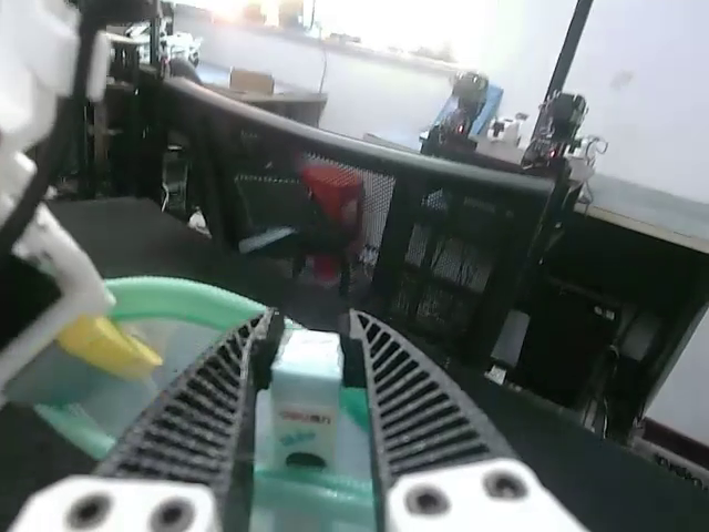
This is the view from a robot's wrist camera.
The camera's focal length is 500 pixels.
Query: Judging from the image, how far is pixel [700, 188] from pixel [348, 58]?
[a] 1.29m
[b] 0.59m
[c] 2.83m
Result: [a] 1.29m
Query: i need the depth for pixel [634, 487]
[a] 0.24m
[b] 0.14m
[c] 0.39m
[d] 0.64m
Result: [c] 0.39m
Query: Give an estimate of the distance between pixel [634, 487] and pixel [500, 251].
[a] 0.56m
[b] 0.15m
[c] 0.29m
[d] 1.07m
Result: [c] 0.29m
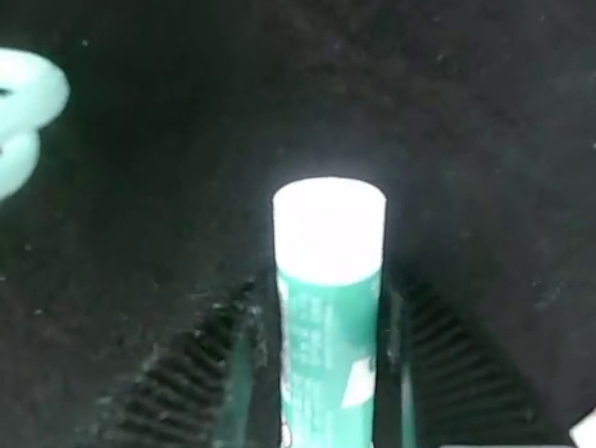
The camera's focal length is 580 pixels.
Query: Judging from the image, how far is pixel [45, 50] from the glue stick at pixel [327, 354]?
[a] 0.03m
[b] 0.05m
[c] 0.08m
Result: [c] 0.08m
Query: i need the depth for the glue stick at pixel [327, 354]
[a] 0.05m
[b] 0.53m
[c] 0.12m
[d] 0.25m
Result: [c] 0.12m
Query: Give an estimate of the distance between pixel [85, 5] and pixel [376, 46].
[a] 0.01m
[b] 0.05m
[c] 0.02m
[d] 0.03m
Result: [b] 0.05m
